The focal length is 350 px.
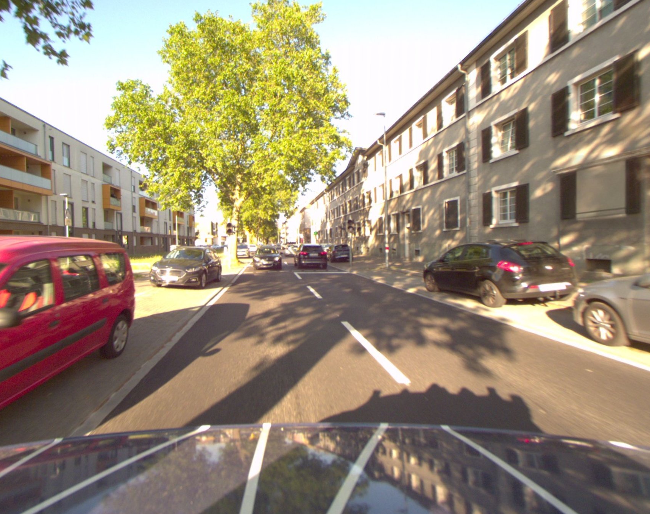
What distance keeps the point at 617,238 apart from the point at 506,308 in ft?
14.3

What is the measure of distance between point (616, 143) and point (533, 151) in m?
3.07

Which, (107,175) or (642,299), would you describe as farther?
(107,175)

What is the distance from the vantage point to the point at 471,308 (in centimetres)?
927

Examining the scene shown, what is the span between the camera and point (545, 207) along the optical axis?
1360 centimetres

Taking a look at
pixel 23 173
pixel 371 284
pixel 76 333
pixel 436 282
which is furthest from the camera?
pixel 23 173

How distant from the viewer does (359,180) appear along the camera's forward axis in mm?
37623

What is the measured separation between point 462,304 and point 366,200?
88.1ft

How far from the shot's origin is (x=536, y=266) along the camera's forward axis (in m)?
8.08

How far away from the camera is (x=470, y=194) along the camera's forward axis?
18002 mm

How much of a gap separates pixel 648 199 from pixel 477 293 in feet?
17.3

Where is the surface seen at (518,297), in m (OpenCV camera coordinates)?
(3.87, 0.83, 8.04)

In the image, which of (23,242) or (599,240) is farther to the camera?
(23,242)

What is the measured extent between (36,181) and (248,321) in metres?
28.7

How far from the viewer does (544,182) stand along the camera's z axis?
1364 cm

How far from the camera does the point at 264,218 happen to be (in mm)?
73380

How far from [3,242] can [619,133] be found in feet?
117

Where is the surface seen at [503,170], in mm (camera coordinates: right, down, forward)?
(7079, -3541, 15672)

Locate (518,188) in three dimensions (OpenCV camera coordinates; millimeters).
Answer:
(7127, -2615, 14693)

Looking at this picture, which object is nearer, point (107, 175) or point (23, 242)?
point (23, 242)

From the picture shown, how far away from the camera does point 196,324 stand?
23.7 feet

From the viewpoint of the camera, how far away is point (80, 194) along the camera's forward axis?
3243 centimetres

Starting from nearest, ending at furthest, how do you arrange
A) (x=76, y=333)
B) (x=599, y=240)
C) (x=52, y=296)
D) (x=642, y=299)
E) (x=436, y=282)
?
1. (x=52, y=296)
2. (x=76, y=333)
3. (x=642, y=299)
4. (x=436, y=282)
5. (x=599, y=240)
